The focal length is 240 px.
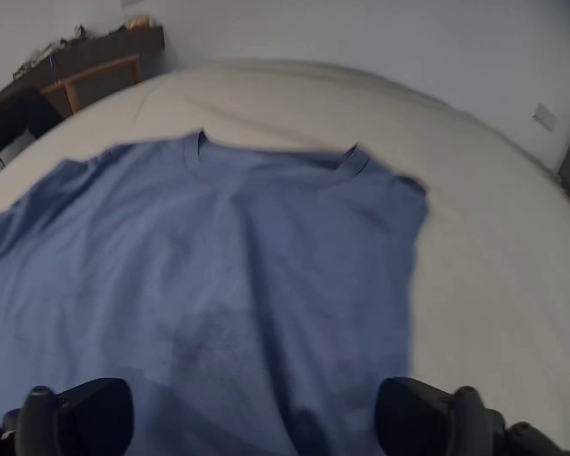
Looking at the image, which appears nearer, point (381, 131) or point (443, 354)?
point (443, 354)

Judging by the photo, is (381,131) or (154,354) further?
(381,131)

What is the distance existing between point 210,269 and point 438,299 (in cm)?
15.3

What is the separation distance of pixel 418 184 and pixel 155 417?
0.998 feet

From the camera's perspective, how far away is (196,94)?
1.507 feet

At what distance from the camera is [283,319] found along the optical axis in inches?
4.80

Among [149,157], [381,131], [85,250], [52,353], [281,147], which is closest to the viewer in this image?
[52,353]

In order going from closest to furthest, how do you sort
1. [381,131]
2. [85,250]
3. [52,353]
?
1. [52,353]
2. [85,250]
3. [381,131]

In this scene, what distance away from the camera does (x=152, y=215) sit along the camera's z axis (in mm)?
168

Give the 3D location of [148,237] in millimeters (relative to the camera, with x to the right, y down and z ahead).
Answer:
(-95, 4, 152)

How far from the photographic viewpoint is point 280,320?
4.75 inches

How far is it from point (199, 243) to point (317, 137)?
0.732 ft

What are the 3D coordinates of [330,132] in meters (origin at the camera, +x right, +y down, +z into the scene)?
(0.066, -0.135, 0.327)

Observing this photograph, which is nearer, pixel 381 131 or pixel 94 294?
pixel 94 294

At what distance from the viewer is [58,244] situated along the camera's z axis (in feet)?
0.467

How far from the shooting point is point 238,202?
18.3cm

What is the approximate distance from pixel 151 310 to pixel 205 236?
6.0 centimetres

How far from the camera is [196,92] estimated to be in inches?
18.61

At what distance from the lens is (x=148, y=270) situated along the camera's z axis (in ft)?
0.443

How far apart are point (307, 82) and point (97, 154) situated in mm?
551

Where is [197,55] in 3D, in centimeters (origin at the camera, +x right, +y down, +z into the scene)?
(-40.9, -91.7, 102.0)

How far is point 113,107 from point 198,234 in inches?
21.33

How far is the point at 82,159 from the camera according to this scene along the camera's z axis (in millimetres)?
255
